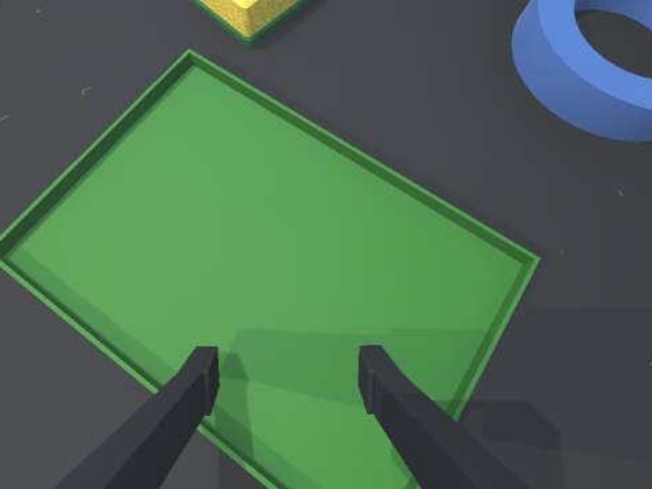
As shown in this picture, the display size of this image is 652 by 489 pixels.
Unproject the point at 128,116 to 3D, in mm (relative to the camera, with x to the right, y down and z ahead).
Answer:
(-103, -67, 181)

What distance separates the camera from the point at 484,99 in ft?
0.717

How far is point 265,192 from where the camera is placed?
183mm

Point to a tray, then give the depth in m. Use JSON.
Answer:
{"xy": [266, 273], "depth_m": 0.171}

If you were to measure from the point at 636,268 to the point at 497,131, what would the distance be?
3.69 inches

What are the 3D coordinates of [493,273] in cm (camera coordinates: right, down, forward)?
(7.8, 1.4, 18.3)

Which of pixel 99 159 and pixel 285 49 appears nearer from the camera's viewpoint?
pixel 99 159

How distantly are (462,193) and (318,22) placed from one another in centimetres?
13.5

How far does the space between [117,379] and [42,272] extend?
62 millimetres

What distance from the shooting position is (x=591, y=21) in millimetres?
245

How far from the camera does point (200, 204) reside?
0.178m

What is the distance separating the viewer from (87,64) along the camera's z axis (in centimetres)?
20.0

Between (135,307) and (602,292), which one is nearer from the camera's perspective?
(135,307)

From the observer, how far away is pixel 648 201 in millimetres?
208

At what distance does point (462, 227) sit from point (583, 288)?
6.2cm

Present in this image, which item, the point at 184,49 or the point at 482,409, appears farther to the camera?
the point at 184,49

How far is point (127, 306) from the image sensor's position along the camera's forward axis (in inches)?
6.25

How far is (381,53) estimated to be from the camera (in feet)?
0.729
